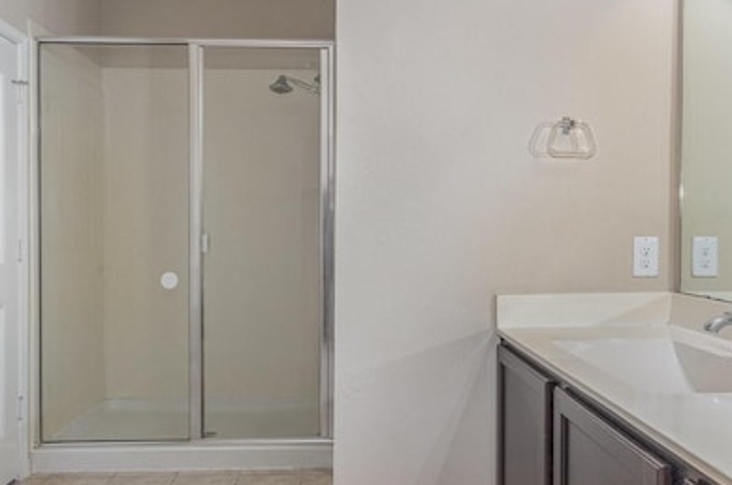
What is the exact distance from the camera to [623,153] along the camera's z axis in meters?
1.78

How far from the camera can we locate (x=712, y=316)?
1598 millimetres

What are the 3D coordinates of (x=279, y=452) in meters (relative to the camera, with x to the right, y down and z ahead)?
(-0.42, 1.02, 2.90)

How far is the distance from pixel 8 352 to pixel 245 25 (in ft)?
7.53

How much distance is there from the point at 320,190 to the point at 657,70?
173 centimetres

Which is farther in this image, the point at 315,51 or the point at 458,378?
the point at 315,51

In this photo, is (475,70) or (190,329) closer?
(475,70)

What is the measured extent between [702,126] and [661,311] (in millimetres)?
543

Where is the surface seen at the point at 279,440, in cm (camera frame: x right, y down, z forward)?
(-43, 98, 294)

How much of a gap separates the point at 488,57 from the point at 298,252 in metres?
1.72

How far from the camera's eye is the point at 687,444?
801mm

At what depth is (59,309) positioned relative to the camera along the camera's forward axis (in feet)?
9.93

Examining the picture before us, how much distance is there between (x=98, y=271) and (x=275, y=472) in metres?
1.49

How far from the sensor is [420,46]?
1.74 meters

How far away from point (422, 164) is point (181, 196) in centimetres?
179

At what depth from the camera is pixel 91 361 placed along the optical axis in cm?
328

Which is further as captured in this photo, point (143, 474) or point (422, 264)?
point (143, 474)

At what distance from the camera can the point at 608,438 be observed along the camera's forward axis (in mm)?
1019

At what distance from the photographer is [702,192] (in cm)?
170

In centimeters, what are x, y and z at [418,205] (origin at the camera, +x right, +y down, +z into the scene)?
(15, -11, 174)

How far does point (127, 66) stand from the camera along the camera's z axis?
318 centimetres
